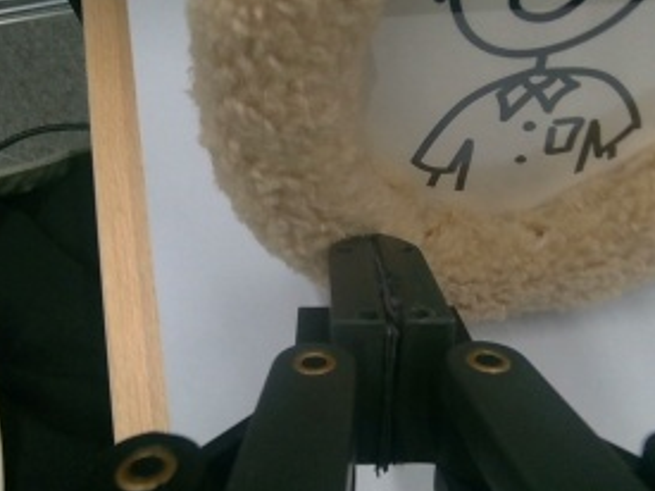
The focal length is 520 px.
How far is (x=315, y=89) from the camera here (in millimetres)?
85

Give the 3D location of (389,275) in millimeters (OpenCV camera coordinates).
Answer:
(11, 5, 91)

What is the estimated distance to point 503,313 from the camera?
12.7 centimetres

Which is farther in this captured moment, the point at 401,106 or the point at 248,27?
the point at 401,106

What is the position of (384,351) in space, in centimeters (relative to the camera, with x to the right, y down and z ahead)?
(0.9, 1.6, 7.8)

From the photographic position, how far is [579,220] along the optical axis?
0.128m

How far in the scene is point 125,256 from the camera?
14.7cm

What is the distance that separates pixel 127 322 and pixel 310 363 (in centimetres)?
8.4

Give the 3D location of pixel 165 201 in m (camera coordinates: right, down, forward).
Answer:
(-0.047, -0.013, 0.152)

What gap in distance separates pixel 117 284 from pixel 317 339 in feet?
0.265

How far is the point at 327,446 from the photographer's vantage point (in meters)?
0.057

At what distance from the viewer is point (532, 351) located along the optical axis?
126 mm

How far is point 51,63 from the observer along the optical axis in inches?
40.41

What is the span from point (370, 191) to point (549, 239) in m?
0.049

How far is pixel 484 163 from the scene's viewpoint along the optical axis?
13.6cm

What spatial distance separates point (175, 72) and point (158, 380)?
9.9 centimetres

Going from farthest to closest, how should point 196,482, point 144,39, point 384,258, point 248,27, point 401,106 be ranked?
1. point 144,39
2. point 401,106
3. point 384,258
4. point 248,27
5. point 196,482

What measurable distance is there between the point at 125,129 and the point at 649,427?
0.163 metres

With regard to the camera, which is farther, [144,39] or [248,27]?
[144,39]

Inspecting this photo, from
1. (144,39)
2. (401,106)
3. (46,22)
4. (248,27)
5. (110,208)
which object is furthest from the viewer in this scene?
(46,22)

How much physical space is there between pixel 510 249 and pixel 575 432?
7.4 centimetres

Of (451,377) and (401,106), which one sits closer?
(451,377)

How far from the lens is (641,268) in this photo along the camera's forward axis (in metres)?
0.127
